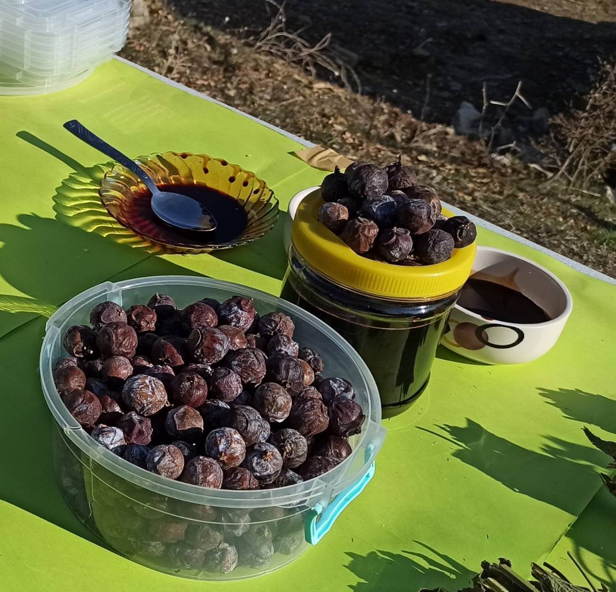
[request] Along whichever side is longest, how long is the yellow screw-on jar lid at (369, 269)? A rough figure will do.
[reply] Approx. 93 millimeters.
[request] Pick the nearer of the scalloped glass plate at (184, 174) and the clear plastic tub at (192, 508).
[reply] The clear plastic tub.
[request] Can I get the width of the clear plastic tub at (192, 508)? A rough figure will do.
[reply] Approx. 149 millimeters.
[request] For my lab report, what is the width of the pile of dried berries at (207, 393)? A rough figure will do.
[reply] Approx. 149 millimeters.
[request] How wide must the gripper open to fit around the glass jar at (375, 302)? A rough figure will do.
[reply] Approx. 103 millimeters.
